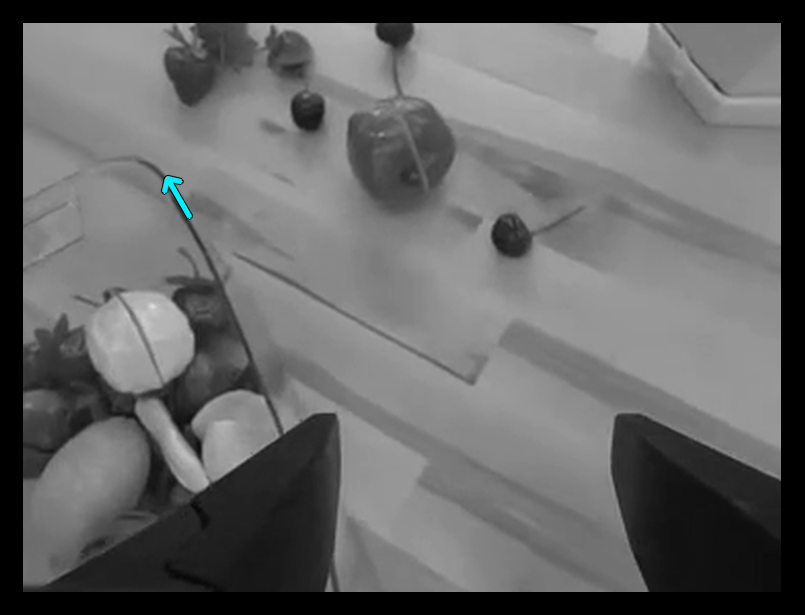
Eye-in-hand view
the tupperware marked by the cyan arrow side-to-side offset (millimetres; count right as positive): -180
